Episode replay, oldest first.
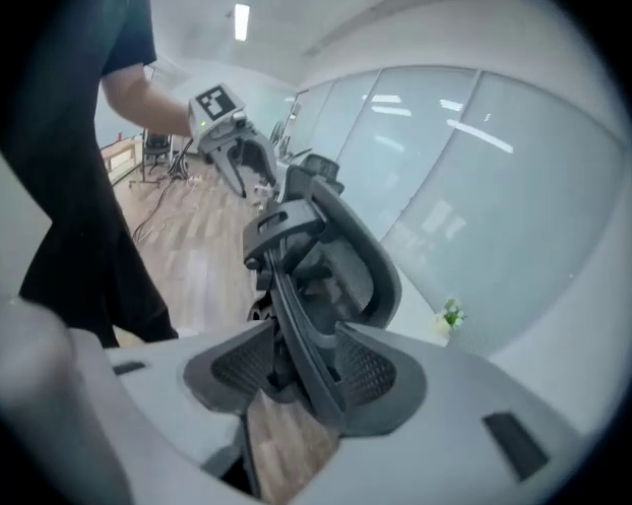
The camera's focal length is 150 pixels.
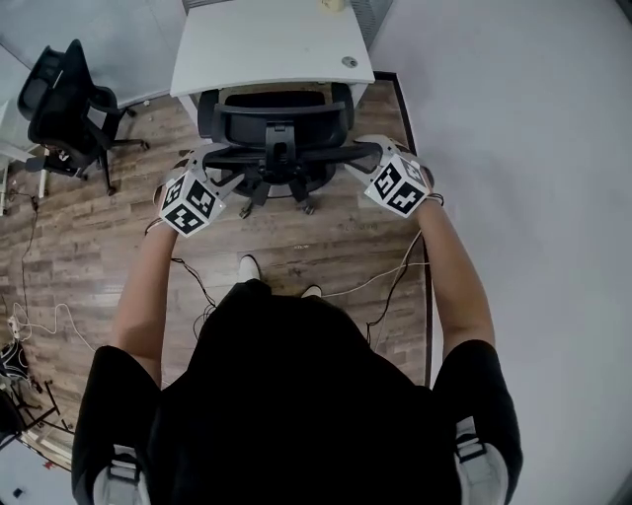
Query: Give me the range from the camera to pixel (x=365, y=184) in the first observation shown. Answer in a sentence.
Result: The camera's distance to pixel (x=365, y=184) in the first observation shown comes out to 143.0 centimeters.
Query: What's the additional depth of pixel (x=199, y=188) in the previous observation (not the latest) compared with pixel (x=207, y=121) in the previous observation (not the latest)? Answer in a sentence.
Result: The front-to-back separation from pixel (x=207, y=121) in the previous observation (not the latest) back to pixel (x=199, y=188) in the previous observation (not the latest) is 174.6 centimeters.
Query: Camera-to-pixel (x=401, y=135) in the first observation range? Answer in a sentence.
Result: The distance between the lens and pixel (x=401, y=135) in the first observation is 102.5 centimeters.
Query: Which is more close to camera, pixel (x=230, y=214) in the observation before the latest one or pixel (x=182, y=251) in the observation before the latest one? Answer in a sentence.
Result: In the comparison between pixel (x=230, y=214) in the observation before the latest one and pixel (x=182, y=251) in the observation before the latest one, the closer to the camera is pixel (x=182, y=251) in the observation before the latest one.
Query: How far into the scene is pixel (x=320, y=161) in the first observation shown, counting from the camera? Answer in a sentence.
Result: The distance from the camera to pixel (x=320, y=161) in the first observation shown is 119.4 centimeters.
